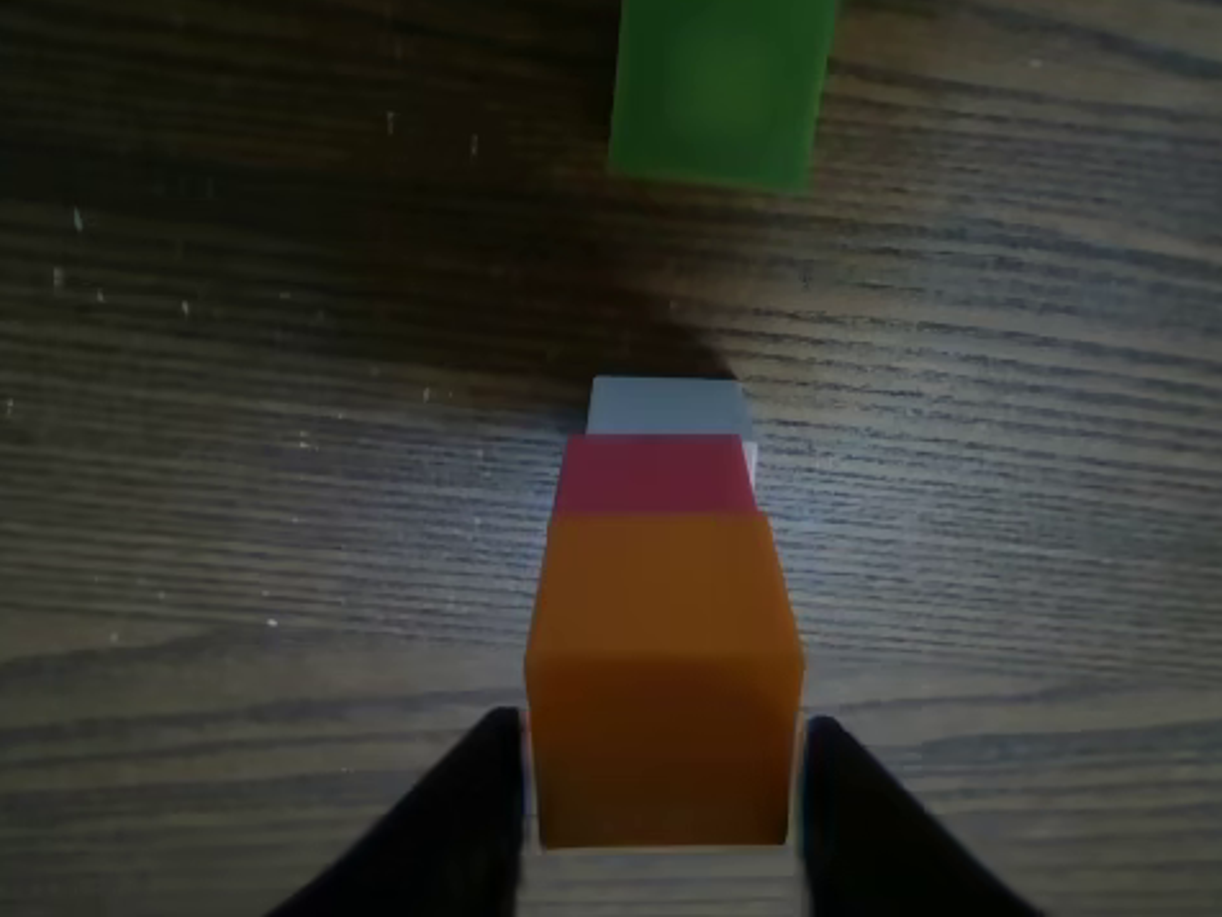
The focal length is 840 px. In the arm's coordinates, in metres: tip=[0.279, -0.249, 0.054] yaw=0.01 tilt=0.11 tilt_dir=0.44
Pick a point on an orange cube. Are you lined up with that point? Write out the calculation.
Orange cube: at (663, 666)
Going straight down, the gripper lands at: (653, 764)
Error right in the picture ≈ 0.001 m
Error up in the picture ≈ 0.020 m
Picture right, in the arm's axes = (cos(yaw), sin(yaw)) = (cos(0.01), sin(0.01)) = (1.000, 0.010)
Picture up, in the arm's axes = (-sin(yaw), cos(yaw)) = (-0.010, 1.000)
Move = error right × picture right + error up × picture up = 0.001 × (1.000, 0.010) + 0.020 × (-0.010, 1.000) = (0.001, 0.020) m
Goal = tip + move = (0.279, -0.249) + (0.001, 0.020) = (0.280, -0.229) m
Length of the move = √(0.001² + 0.020²) = 0.02002 m
Lined up (within 0.02 m)? 0.02002 ≥ 0.02, so no
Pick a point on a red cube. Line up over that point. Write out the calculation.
Red cube: at (658, 476)
Going straight down, the gripper lands at: (653, 764)
Error right in the picture ≈ 0.002 m
Error up in the picture ≈ 0.025 m
Picture right, in the arm's axes = (cos(yaw), sin(yaw)) = (cos(0.01), sin(0.01)) = (1.000, 0.010)
Picture up, in the arm's axes = (-sin(yaw), cos(yaw)) = (-0.010, 1.000)
Move = error right × picture right + error up × picture up = 0.002 × (1.000, 0.010) + 0.025 × (-0.010, 1.000) = (0.002, 0.025) m
Goal = tip + move = (0.279, -0.249) + (0.002, 0.025) = (0.281, -0.224) m
Length of the move = √(0.002² + 0.025²) = 0.025 m
Lined up before the move (within 0.02 m)? 0.025 ≥ 0.02, so no
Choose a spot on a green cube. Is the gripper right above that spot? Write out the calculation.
Green cube: at (722, 86)
Going straight down, the gripper lands at: (653, 764)
Error right in the picture ≈ 0.011 m
Error up in the picture ≈ 0.072 m
Picture right, in the arm's axes = (cos(yaw), sin(yaw)) = (cos(0.01), sin(0.01)) = (1.000, 0.010)
Picture up, in the arm's axes = (-sin(yaw), cos(yaw)) = (-0.010, 1.000)
Move = error right × picture right + error up × picture up = 0.011 × (1.000, 0.010) + 0.072 × (-0.010, 1.000) = (0.010, 0.072) m
Goal = tip + move = (0.279, -0.249) + (0.010, 0.072) = (0.289, -0.177) m
Length of the move = √(0.010² + 0.072²) = 0.073 m
Lined up (within 0.02 m)? 0.073 ≥ 0.02, so no
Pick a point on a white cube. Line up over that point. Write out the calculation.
White cube: at (671, 401)
Going straight down, the gripper lands at: (653, 764)
Error right in the picture ≈ 0.005 m
Error up in the picture ≈ 0.024 m
Picture right, in the arm's axes = (cos(yaw), sin(yaw)) = (cos(0.01), sin(0.01)) = (1.000, 0.010)
Picture up, in the arm's axes = (-sin(yaw), cos(yaw)) = (-0.010, 1.000)
Move = error right × picture right + error up × picture up = 0.005 × (1.000, 0.010) + 0.024 × (-0.010, 1.000) = (0.005, 0.024) m
Goal = tip + move = (0.279, -0.249) + (0.005, 0.024) = (0.284, -0.225) m
Length of the move = √(0.005² + 0.024²) = 0.025 m
Lined up before the move (within 0.02 m)? 0.025 ≥ 0.02, so no
